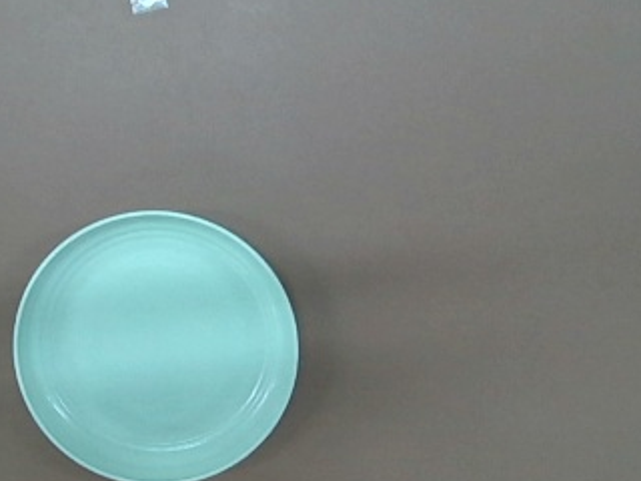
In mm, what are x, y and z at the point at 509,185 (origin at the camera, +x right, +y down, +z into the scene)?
(130, -39, 571)

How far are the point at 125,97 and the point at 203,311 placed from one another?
0.524 ft

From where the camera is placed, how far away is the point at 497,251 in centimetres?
57.7

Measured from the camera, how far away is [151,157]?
1.743 ft

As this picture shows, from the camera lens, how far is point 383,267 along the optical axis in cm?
56.7

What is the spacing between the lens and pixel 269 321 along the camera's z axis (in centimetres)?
54.9

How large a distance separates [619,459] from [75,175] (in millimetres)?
454

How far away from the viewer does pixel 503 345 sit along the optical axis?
590 millimetres

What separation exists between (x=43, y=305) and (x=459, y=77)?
32.9 centimetres

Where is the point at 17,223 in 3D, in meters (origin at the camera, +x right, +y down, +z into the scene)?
(-0.214, -0.012, 0.525)

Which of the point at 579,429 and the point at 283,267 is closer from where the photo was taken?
the point at 283,267

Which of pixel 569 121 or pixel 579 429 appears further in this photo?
pixel 579 429

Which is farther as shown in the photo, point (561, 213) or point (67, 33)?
point (561, 213)

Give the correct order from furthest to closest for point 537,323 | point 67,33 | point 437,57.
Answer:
1. point 537,323
2. point 437,57
3. point 67,33

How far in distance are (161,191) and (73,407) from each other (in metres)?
0.169

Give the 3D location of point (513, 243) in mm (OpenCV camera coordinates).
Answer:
(135, 2, 578)

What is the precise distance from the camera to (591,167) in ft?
1.892

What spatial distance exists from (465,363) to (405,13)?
0.831 ft

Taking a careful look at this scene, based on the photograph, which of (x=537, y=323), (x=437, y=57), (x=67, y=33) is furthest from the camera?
(x=537, y=323)

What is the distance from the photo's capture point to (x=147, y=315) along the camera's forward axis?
543 millimetres

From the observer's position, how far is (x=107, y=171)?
52.8 centimetres

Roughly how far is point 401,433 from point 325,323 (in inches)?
4.05

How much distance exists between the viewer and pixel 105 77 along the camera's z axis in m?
0.518
